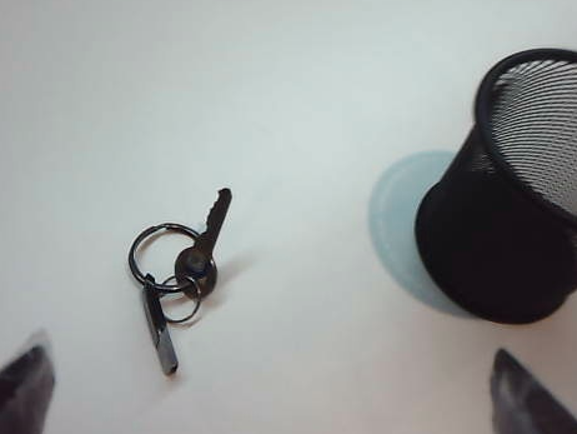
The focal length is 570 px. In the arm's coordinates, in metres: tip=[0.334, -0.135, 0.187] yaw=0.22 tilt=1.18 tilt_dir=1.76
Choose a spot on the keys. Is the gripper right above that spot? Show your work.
Keys: pixel (177, 277)
Going straight down, the gripper lands: below the image
Error right in the image ≈ -0.045 m
Error up in the image ≈ 0.081 m
Image right, in the arm's axes = (cos(yaw), sin(yaw)) = (cos(0.22), sin(0.22)) = (0.976, 0.218)
Image up, in the arm's axes = (-sin(yaw), cos(yaw)) = (-0.218, 0.976)
Move = error right · image right + error up · image up = -0.045 · (0.976, 0.218) + 0.081 · (-0.218, 0.976) = (-0.062, 0.069) m
New position = tip + move = (0.334, -0.135) + (-0.062, 0.069) = (0.272, -0.066) m
Distance to move = √((-0.062)² + 0.069²) = 0.093 m
Lined up (within 0.02 m)? 0.093 ≥ 0.02, so no
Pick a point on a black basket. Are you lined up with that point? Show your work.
Black basket: pixel (562, 185)
Going straight down, the gripper lands: below the image
Error right in the image ≈ 0.134 m
Error up in the image ≈ 0.128 m
Image right, in the arm's axes = (cos(yaw), sin(yaw)) = (cos(0.22), sin(0.22)) = (0.976, 0.218)
Image up, in the arm's axes = (-sin(yaw), cos(yaw)) = (-0.218, 0.976)
Move = error right · image right + error up · image up = 0.134 · (0.976, 0.218) + 0.128 · (-0.218, 0.976) = (0.103, 0.154) m
New position = tip + move = (0.334, -0.135) + (0.103, 0.154) = (0.437, 0.019) m
Distance to move = √(0.103² + 0.154²) = 0.185 m
Lined up (within 0.02 m)? 0.185 ≥ 0.02, so no
